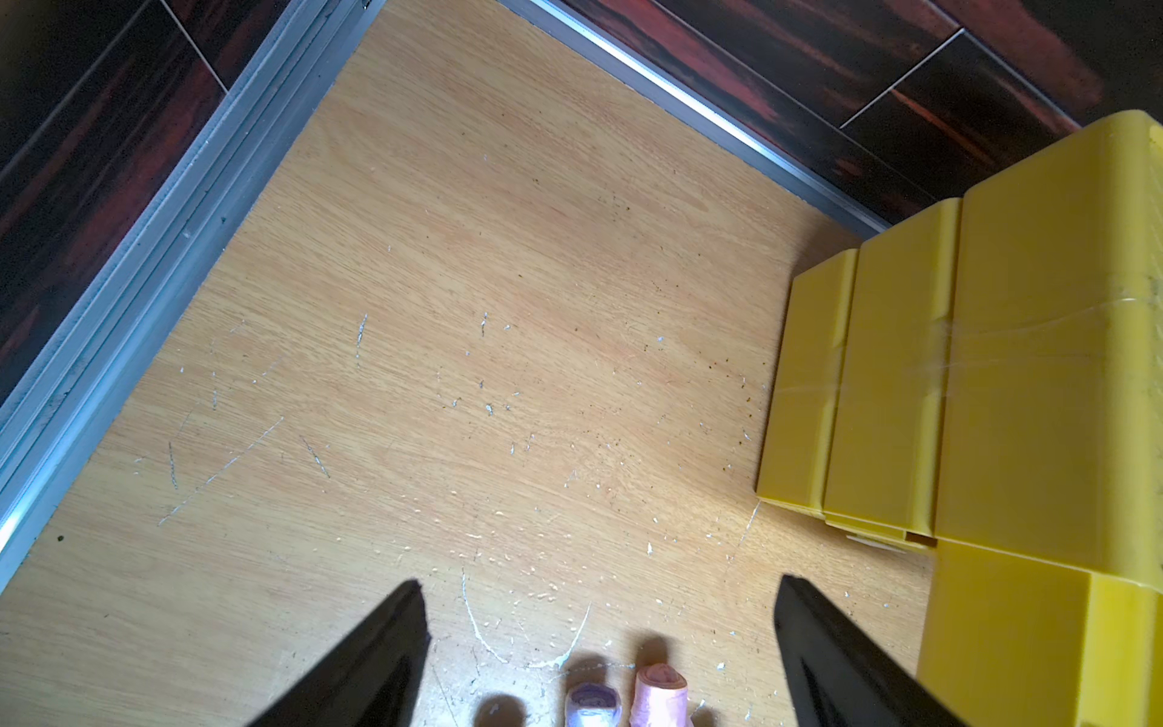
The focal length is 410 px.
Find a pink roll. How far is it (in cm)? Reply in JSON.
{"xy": [660, 685], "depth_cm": 28.8}
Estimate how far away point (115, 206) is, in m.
0.27
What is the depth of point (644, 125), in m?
0.39
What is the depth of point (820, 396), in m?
0.32
